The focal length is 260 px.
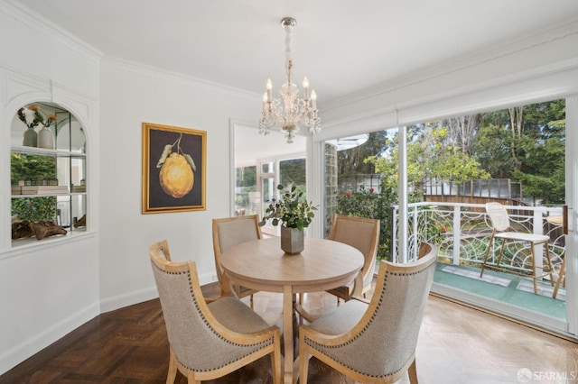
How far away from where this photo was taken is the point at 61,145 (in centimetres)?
235

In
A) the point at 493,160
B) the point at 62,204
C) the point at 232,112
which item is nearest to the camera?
the point at 62,204

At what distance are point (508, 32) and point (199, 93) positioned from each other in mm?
3128

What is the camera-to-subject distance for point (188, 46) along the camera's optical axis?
2.39 metres

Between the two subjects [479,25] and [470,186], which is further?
[470,186]

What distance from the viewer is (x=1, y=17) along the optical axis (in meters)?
1.79

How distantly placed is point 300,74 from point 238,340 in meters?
2.73

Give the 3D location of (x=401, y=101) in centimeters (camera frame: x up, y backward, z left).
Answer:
(109, -312, -135)

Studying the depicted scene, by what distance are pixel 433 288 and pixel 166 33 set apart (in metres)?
3.83

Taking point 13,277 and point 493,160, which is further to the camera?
point 493,160

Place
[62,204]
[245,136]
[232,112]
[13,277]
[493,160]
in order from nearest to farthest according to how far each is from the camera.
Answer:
[13,277] → [62,204] → [493,160] → [232,112] → [245,136]

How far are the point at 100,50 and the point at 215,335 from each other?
2751 mm

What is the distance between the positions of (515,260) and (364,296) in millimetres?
2125

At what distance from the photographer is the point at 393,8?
188 cm

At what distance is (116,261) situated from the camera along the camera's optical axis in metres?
2.69

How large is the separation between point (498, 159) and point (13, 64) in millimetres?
4437

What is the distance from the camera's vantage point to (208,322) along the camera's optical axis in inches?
48.8

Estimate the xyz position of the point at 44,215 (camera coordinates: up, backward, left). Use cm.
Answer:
(-20, -222, 209)

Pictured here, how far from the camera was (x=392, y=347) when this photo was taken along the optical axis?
1.17 meters

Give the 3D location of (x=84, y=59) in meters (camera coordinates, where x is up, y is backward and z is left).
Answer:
(1.22, -2.40, 1.89)

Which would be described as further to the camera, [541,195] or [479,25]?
[541,195]

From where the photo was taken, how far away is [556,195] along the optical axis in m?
2.40

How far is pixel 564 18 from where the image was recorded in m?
2.00
